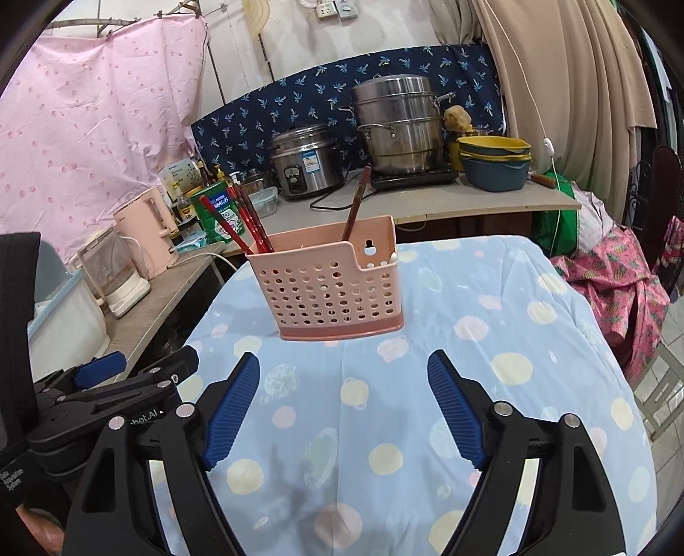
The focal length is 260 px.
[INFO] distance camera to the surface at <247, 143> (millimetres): 1075
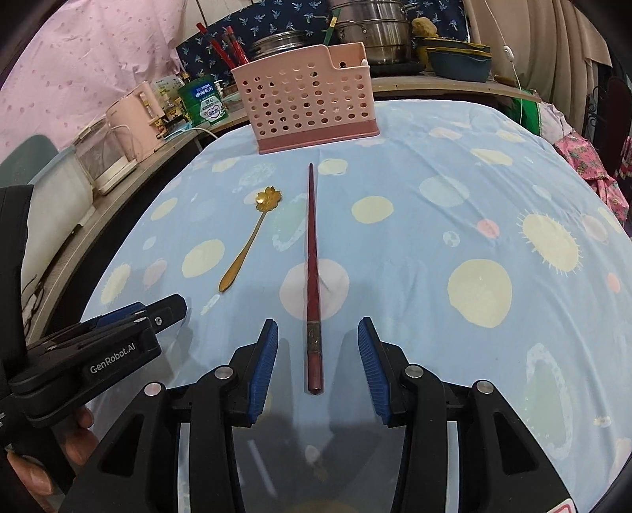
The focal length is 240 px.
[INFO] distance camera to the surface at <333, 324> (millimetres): 137
